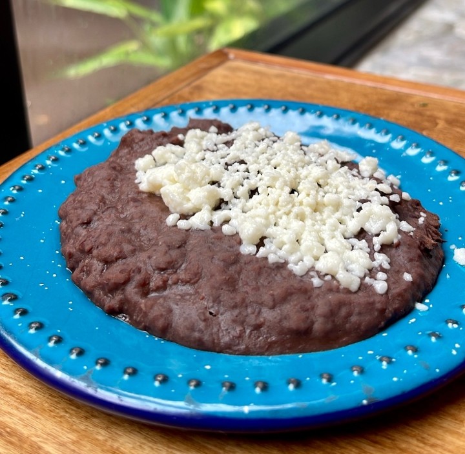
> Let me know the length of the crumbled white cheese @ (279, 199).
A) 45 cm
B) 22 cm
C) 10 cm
C) 10 cm
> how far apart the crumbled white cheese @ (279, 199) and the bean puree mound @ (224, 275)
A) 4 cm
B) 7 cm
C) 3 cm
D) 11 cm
A) 4 cm
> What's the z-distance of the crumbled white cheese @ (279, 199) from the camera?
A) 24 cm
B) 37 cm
B) 37 cm
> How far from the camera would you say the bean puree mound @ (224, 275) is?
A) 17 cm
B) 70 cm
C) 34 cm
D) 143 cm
C) 34 cm
